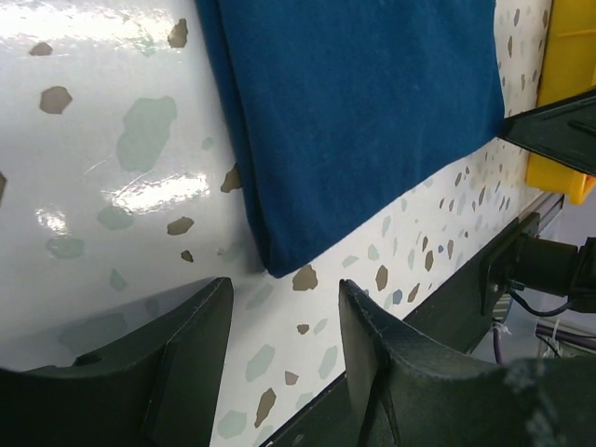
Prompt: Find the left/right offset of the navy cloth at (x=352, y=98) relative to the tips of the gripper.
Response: Just about 3.1 centimetres right.

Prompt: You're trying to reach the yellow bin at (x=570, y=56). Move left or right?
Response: I'm going with right.

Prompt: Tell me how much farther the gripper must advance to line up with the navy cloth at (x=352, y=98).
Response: About 7.7 centimetres along the axis.

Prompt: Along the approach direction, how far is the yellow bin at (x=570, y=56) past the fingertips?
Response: The yellow bin at (x=570, y=56): 31.8 centimetres.

